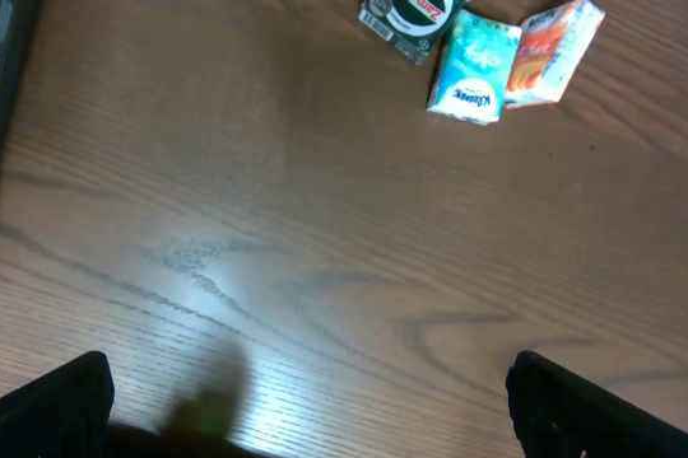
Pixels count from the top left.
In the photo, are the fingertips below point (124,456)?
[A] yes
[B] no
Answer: B
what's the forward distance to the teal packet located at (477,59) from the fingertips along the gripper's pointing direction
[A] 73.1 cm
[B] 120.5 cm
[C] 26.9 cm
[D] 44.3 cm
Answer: C
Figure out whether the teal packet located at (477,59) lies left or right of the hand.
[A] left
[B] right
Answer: B
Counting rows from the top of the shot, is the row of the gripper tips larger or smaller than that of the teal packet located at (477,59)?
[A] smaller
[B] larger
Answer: B
